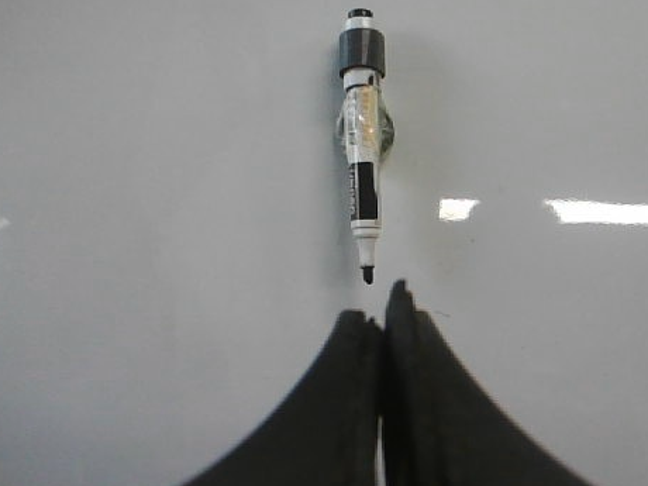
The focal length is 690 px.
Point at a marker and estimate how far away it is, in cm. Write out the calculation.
Location: (365, 131)
Endpoints: (365, 9), (365, 282)
Size in the image = 282 - 9 = 273 px
Actual size ~ 13.7 cm
Distance from the camera = focal length * actual size / size in the image = 690 * 13.7 / 273 = 34.6 cm
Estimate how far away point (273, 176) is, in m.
0.363
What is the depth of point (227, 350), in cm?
35.4
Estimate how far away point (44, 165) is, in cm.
36.7
